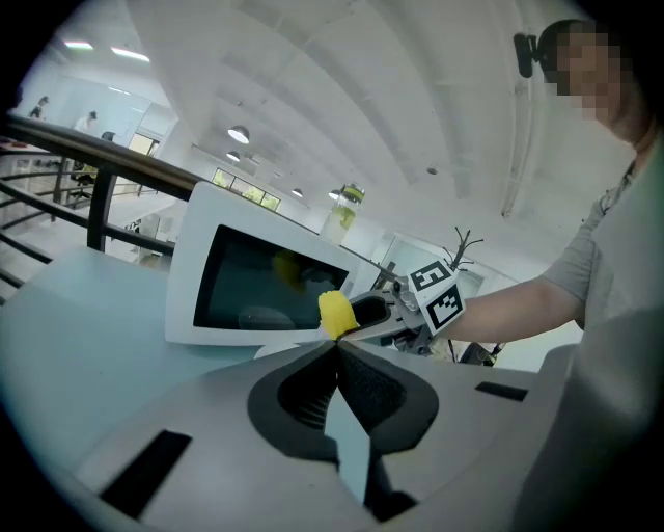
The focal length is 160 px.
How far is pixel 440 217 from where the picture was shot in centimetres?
384.2

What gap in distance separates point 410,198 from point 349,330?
17.119 feet

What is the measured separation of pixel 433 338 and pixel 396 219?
205.53 inches

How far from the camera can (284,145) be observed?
425.9 centimetres

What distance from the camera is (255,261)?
218 millimetres

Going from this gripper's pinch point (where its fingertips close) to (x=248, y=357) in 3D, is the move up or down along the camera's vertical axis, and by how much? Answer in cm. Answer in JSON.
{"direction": "down", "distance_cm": 12.5}

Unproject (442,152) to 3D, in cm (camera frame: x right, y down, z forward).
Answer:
(225.9, -231.4, 242.6)

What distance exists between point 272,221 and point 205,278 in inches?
4.82

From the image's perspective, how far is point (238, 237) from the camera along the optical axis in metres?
0.188

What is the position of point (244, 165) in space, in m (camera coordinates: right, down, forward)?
(-3.576, -3.981, 5.215)

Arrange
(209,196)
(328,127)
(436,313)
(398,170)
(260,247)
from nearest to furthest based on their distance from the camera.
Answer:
(209,196)
(436,313)
(260,247)
(328,127)
(398,170)

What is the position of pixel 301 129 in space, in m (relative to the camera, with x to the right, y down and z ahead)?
(-0.860, -3.680, 3.447)

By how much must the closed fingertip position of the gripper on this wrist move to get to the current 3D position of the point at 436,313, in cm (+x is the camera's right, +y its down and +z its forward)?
(12.5, 1.0, 6.6)

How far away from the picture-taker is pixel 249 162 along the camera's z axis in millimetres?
5089

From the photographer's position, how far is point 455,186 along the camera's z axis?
10.061 feet

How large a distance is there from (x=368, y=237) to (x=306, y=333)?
5.441 m

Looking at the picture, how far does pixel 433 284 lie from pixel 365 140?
14.407 ft

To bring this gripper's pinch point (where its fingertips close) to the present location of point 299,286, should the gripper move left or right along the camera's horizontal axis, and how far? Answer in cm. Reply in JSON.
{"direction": "left", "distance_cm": 7.1}

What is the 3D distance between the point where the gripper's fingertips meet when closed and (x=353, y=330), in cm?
11.1

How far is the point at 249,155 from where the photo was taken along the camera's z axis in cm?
490.7

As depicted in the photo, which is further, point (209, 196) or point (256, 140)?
point (256, 140)

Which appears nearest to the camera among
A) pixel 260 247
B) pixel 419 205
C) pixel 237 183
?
pixel 260 247

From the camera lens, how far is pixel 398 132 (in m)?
2.578

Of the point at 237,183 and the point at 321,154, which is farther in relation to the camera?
the point at 237,183

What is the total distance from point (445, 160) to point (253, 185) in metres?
6.647

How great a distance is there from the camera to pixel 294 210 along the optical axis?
6554 mm

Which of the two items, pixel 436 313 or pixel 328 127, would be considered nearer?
pixel 436 313
